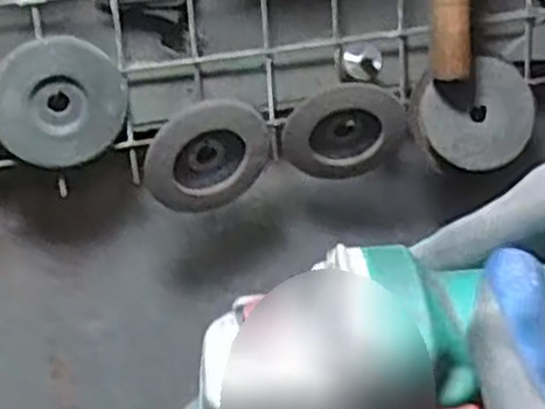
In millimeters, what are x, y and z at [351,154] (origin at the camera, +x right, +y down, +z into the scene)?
(61, -39, 671)

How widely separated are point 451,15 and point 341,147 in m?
0.129

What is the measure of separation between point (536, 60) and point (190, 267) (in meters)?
0.327

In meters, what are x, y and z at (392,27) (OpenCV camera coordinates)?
(0.091, -0.135, 0.656)

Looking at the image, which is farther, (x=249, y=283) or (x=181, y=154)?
(x=249, y=283)

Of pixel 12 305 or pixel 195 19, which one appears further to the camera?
pixel 12 305

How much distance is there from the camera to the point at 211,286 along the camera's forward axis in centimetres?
73.4

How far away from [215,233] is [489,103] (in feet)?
0.802

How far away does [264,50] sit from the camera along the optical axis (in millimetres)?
625

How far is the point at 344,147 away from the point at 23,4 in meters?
0.259

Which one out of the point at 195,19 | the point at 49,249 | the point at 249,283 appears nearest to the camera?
the point at 195,19

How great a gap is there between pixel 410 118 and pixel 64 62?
0.261m

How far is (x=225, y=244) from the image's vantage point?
0.732m

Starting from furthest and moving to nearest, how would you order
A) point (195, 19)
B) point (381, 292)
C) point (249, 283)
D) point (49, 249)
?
1. point (249, 283)
2. point (49, 249)
3. point (195, 19)
4. point (381, 292)

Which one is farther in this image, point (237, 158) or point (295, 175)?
point (295, 175)

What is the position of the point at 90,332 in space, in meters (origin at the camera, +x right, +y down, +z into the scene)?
(-0.149, 0.104, 0.708)

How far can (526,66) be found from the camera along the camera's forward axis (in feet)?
2.294

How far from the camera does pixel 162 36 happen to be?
0.609 metres

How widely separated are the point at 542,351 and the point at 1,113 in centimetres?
41.6

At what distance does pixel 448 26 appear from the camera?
61.7 cm

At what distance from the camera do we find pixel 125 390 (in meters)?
0.729

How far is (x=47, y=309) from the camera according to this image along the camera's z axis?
69.0 centimetres

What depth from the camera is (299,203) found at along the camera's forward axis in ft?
2.373
